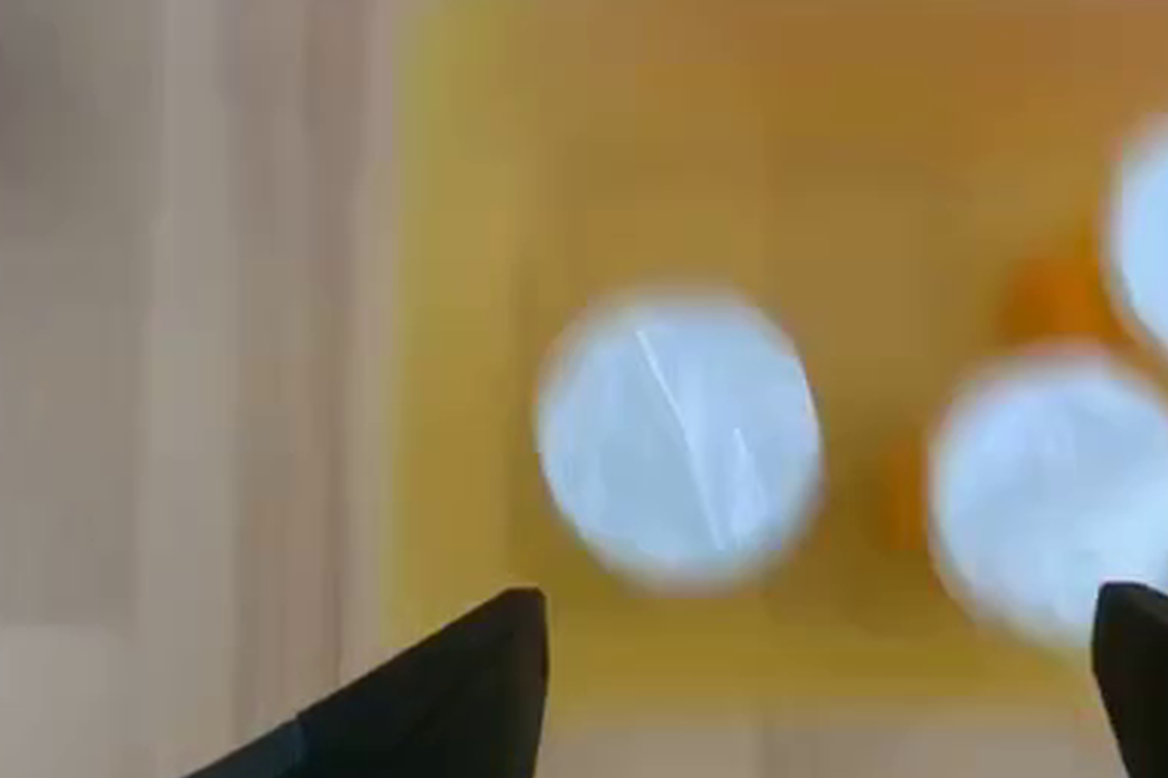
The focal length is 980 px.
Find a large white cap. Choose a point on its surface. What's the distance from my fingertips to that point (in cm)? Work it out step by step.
Where the fingertips would meet: pixel (823, 628), depth: about 10.9 cm
Large white cap: pixel (676, 402), depth: about 15.5 cm
Forward = object depth - fingertip depth = 15.5 - 10.9 = 4.6 cm
Right of the fingertips: about -1.9 cm
Down from the fingertips: about -2.8 cm
Straight-line distance = sqrt(forward^2 + right^2 + down^2) = sqrt(4.6^2 + (-1.9)^2 + (-2.8)^2) = 5.7 cm
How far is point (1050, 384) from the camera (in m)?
0.16
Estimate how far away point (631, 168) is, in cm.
22.6
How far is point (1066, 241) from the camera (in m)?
0.23
